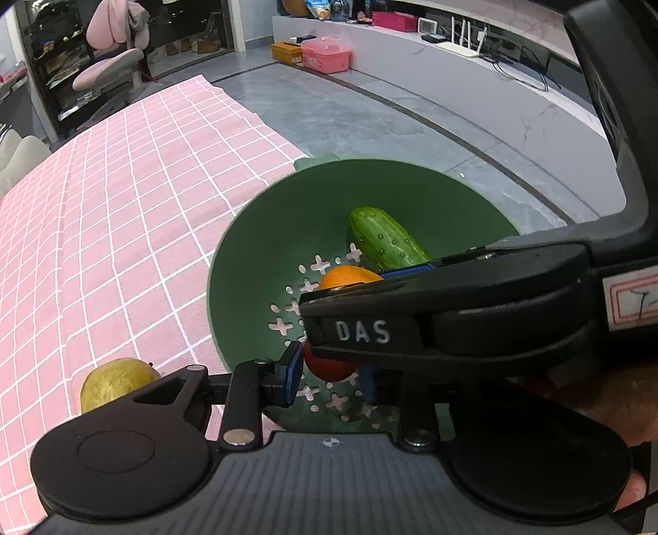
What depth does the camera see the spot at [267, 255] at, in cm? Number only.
21.0
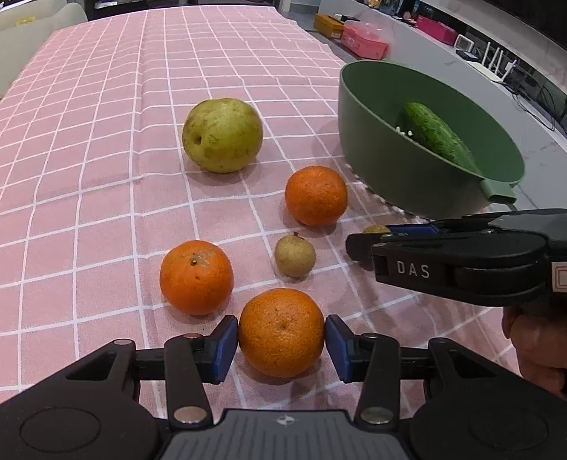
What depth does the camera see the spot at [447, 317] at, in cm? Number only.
20.9
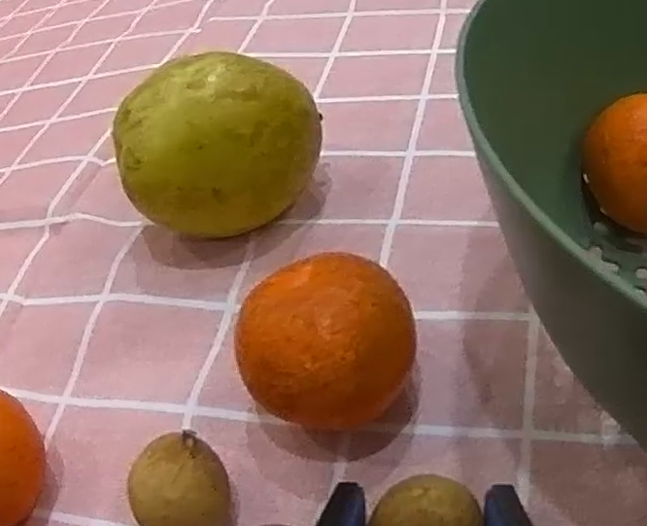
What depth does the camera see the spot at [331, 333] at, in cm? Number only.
16.3
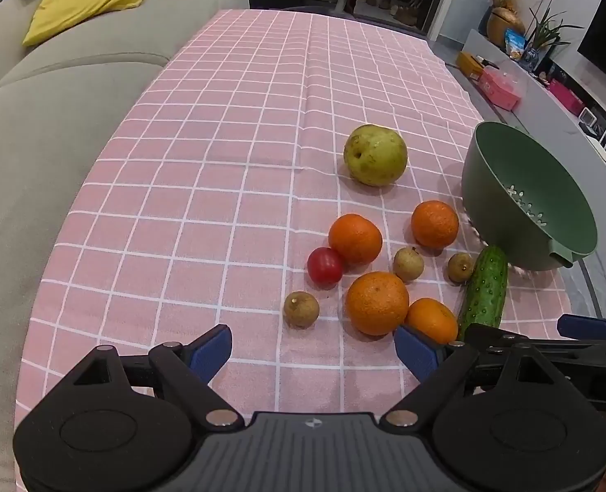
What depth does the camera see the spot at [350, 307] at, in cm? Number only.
20.9
